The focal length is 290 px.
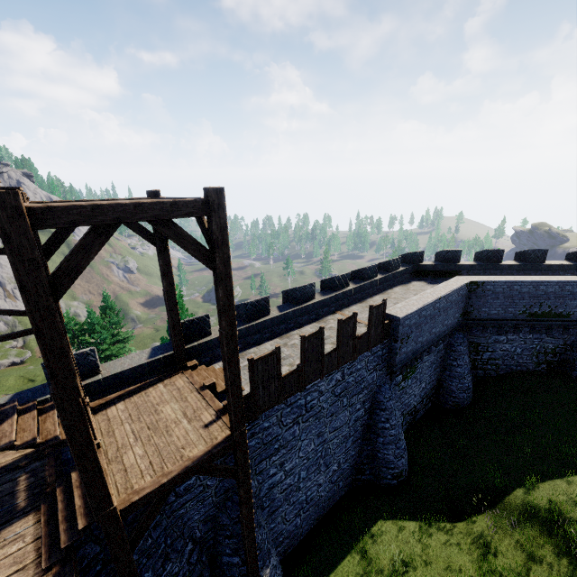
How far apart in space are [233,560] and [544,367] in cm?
2251

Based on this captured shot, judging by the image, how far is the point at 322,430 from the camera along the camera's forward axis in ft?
39.4

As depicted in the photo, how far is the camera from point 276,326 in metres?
13.8

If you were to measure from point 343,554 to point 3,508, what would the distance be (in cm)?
1186

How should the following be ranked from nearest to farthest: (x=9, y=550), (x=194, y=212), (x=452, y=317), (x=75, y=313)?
(x=194, y=212)
(x=9, y=550)
(x=452, y=317)
(x=75, y=313)

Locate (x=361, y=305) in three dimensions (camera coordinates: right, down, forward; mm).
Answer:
(4339, 997, 17250)

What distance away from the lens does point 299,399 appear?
416 inches

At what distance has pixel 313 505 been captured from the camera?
42.7 ft

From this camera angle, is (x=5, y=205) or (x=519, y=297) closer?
(x=5, y=205)

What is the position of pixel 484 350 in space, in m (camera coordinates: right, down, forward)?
(13.55, 4.27, 19.94)

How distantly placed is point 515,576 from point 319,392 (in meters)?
9.43

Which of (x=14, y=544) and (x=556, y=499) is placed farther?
(x=556, y=499)

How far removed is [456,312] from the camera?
1764 centimetres

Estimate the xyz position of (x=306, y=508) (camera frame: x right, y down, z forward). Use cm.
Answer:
(77, 968, 1267)

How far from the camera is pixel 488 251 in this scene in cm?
2142

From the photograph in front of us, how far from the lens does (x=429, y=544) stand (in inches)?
475

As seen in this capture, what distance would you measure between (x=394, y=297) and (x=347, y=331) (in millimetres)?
8385

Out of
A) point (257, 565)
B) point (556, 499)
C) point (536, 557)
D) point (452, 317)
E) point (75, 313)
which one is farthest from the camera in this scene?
point (75, 313)

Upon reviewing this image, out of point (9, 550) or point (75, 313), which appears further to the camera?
point (75, 313)

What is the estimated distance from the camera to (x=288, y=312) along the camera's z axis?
46.0 ft

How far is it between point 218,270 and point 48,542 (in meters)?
6.42

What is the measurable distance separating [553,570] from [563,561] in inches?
22.6

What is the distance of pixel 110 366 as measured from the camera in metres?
9.91
